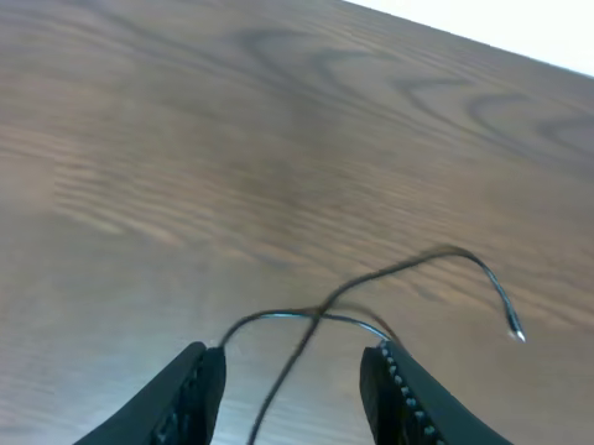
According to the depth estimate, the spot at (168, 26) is 0.457 m from the camera.
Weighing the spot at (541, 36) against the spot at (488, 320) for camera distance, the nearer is the spot at (488, 320).
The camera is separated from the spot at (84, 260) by 0.381 m.
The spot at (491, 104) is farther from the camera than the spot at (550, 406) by 0.083 m.
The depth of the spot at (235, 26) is 0.473 m.
